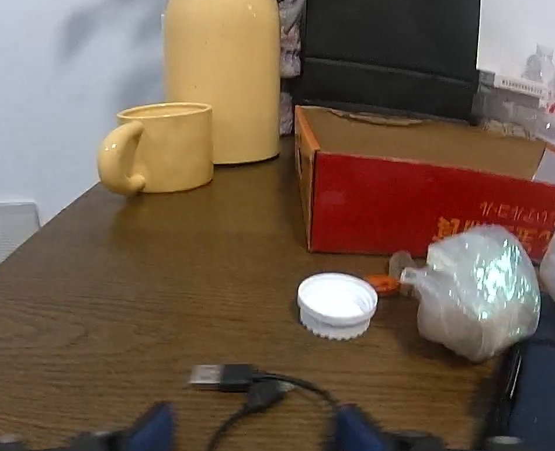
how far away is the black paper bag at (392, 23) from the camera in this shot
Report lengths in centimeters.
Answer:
~57.2cm.
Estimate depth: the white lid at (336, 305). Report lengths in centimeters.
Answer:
~21.2cm.
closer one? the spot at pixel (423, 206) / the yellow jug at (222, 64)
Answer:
The spot at pixel (423, 206).
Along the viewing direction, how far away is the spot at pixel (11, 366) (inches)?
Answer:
~7.1in.
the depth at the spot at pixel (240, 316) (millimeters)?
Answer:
~229mm.
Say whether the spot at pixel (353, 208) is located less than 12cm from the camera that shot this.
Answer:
Nope.
